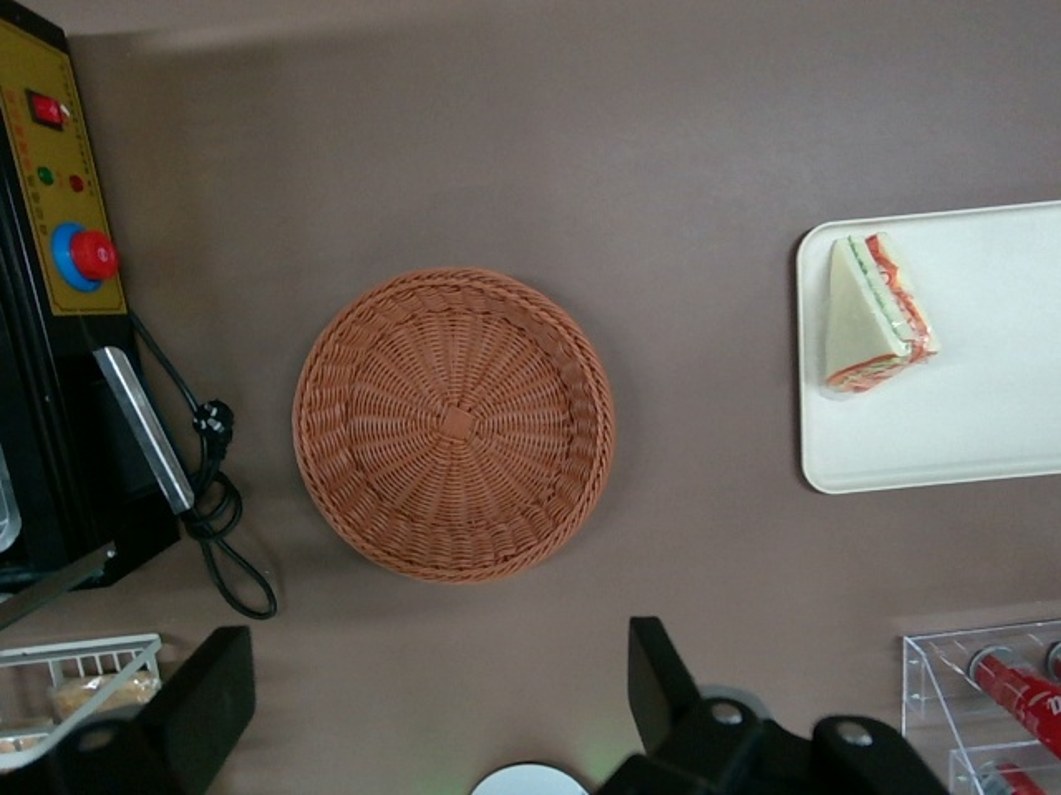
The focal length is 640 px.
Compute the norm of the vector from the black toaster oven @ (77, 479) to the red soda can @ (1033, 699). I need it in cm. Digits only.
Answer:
87.2
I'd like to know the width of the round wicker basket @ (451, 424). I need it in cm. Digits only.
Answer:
28.9
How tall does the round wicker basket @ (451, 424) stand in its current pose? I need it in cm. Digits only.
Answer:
5.6
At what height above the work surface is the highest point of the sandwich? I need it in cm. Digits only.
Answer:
9.8
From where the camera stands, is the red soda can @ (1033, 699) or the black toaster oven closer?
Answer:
black toaster oven
